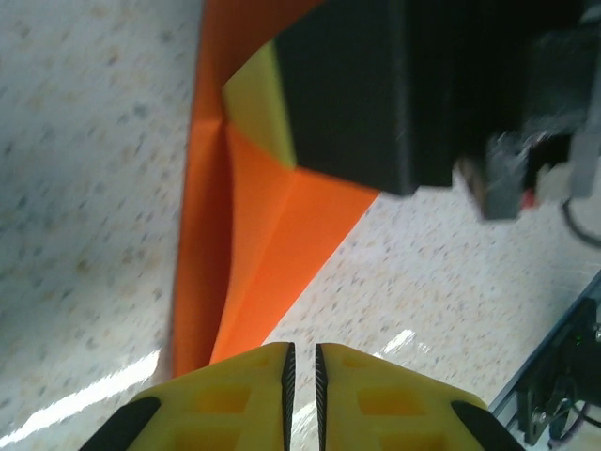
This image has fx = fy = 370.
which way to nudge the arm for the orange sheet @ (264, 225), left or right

My answer: left.

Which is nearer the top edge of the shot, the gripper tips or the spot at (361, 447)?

The gripper tips are closer to the top edge than the spot at (361, 447).

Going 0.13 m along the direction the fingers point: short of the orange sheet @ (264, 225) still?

No

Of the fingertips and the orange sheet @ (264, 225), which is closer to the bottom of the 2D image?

The fingertips are nearer the bottom of the 2D image than the orange sheet @ (264, 225).

